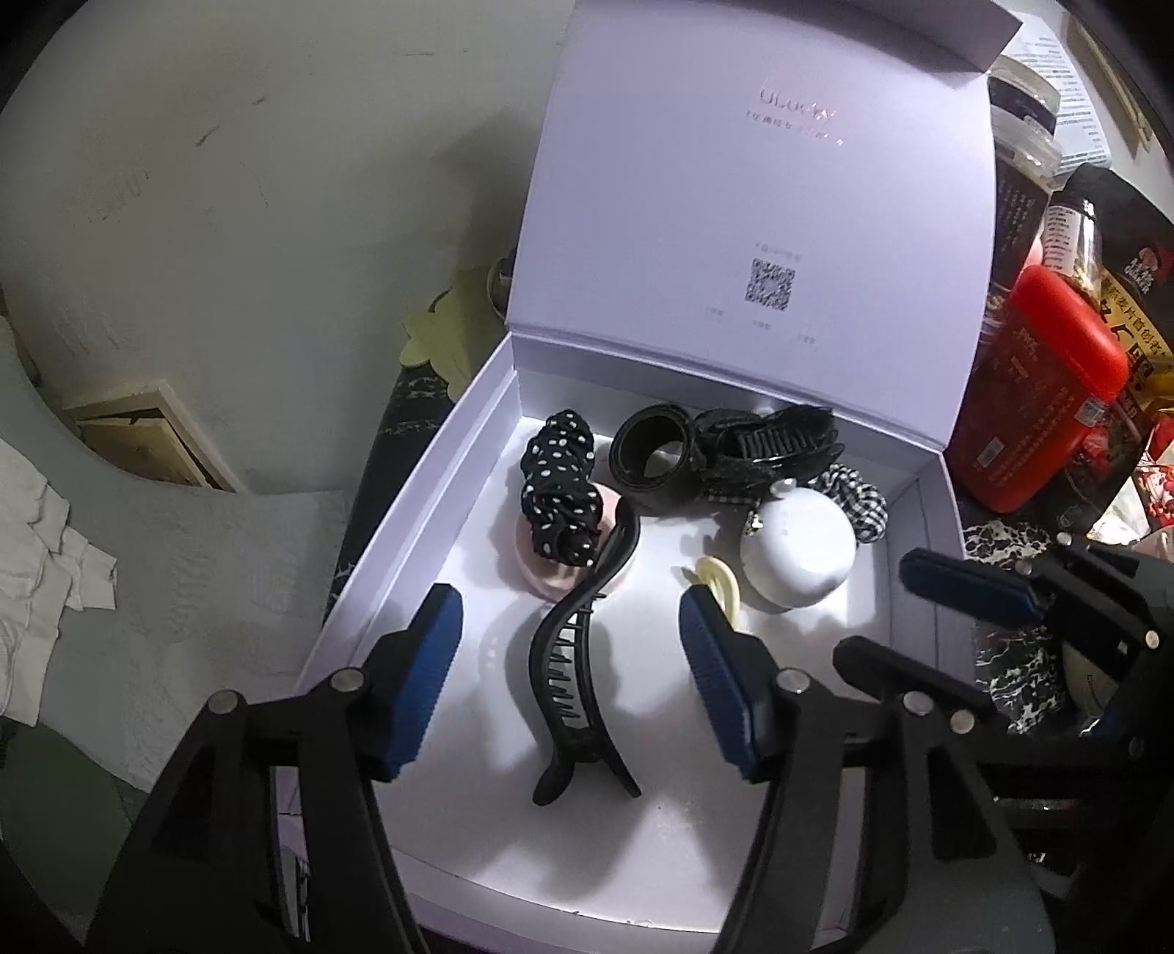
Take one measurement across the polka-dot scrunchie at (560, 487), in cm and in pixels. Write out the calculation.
Real size: about 2.6 cm
Edges: (522, 488), (597, 488)
Apparent size = 597 - 522 = 75 px
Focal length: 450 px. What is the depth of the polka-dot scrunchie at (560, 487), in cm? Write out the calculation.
Distance from the camera = focal length * real size / apparent size = 450 * 2.6 / 75 = 15.6 cm
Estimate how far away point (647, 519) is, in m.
0.207
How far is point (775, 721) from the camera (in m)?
0.066
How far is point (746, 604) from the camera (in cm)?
18.3
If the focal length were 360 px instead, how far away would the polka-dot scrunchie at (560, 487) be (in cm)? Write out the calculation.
Distance from the camera = focal length * real size / apparent size = 360 * 2.6 / 75 = 12.5 cm
